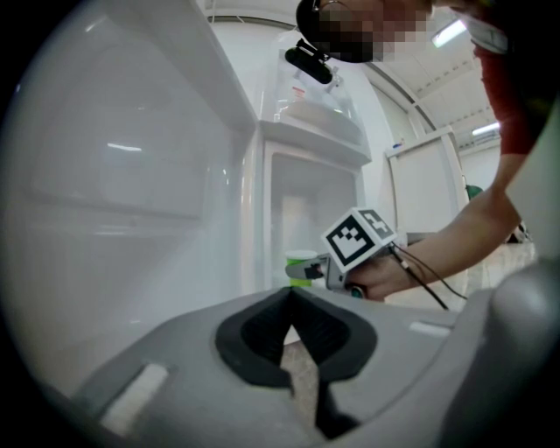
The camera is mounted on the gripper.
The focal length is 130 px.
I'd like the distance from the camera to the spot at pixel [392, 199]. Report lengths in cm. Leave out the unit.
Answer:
73.2
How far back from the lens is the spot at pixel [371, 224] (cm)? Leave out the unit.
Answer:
14.9
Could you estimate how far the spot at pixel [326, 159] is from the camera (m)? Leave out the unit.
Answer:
0.274
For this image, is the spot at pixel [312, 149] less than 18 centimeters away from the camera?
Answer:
No.
